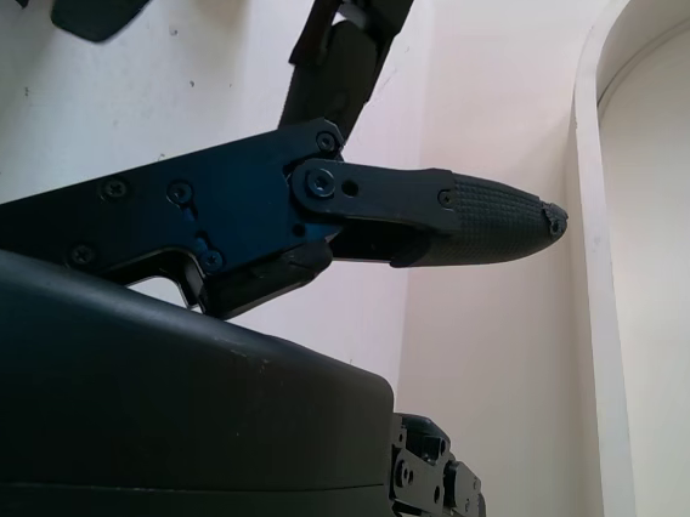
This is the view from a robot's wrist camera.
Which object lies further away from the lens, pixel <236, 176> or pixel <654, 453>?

pixel <654, 453>

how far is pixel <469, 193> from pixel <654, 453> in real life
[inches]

27.2

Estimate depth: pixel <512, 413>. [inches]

23.8

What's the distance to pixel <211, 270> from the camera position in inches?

3.1

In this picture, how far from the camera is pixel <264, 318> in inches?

12.5

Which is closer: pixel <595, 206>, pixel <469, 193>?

pixel <469, 193>

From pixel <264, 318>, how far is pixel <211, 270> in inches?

9.6

